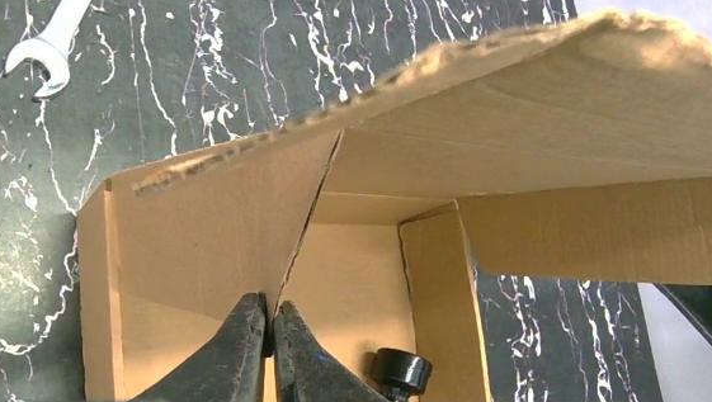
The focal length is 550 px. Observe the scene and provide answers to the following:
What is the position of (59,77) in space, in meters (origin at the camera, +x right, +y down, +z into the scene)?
(-0.173, -0.073, 0.305)

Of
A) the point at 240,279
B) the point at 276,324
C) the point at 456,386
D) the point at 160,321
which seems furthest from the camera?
the point at 456,386

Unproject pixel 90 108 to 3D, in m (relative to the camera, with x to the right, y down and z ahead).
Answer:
(-0.160, -0.057, 0.318)

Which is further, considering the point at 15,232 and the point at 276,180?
the point at 15,232

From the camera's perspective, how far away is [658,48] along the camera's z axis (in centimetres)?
9.3

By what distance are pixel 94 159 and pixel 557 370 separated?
471 mm

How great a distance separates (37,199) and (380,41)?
32.6 centimetres

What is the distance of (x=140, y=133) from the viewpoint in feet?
1.099

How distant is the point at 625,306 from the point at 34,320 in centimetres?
62.7

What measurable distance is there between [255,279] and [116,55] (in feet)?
0.834

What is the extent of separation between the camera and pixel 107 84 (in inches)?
12.98

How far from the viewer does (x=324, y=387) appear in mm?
84

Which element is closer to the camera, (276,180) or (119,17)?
(276,180)

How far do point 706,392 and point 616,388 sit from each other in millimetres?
134

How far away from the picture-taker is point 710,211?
0.298 metres

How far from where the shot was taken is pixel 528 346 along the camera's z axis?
21.13 inches

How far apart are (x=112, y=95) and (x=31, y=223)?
0.315 ft

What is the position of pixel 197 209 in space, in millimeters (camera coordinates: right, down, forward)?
(-53, 3, 180)

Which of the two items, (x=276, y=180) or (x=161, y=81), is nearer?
(x=276, y=180)

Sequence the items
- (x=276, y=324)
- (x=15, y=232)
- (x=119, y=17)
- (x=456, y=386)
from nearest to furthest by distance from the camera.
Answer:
(x=276, y=324) < (x=15, y=232) < (x=119, y=17) < (x=456, y=386)

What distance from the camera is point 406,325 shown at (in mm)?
439

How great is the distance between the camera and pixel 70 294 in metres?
0.284

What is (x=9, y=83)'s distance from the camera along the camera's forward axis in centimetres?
29.1
